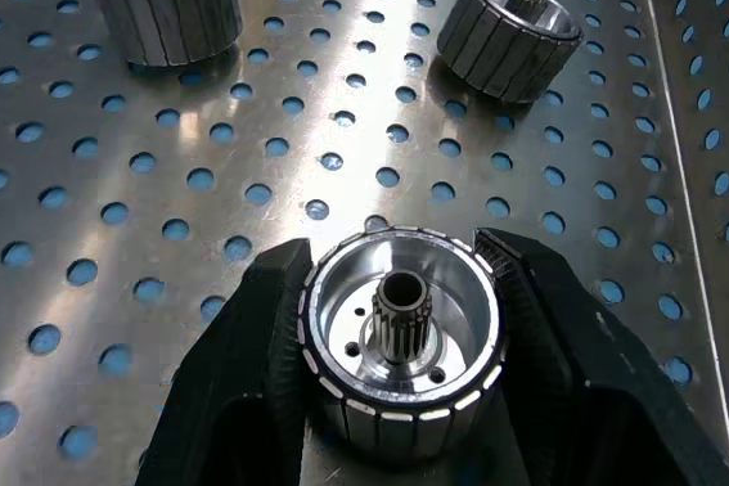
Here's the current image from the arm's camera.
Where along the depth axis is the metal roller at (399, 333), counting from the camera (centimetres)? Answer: Roughly 8.5 cm from the viewpoint.
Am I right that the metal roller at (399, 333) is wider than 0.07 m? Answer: no
